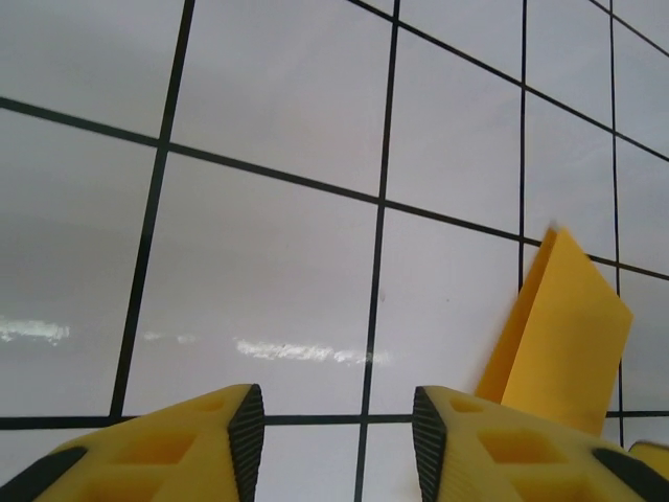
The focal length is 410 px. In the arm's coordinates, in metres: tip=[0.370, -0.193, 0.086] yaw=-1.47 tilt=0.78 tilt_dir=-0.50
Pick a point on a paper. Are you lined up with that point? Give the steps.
Paper: at (570, 325)
Where the gripper would land, going straight down: (240, 368)
Gap right in the image ~ 0.206 m
Gap up in the image ~ 0.014 m
Image right, in the arm's axes = (cos(yaw), sin(yaw)) = (cos(-1.47), sin(-1.47)) = (0.101, -0.995)
Image up, in the arm's axes = (-sin(yaw), cos(yaw)) = (0.995, 0.101)
Move = gap right * image right + gap up * image up = 0.206 * (0.101, -0.995) + 0.014 * (0.995, 0.101) = (0.035, -0.204) m
Goal = tip + move = (0.370, -0.193) + (0.035, -0.204) = (0.405, -0.397) m
Length of the move = sqrt(0.035**2 + (-0.204)**2) = 0.207 m
Lined up (within 0.02 m)? 0.207 >= 0.02, so no
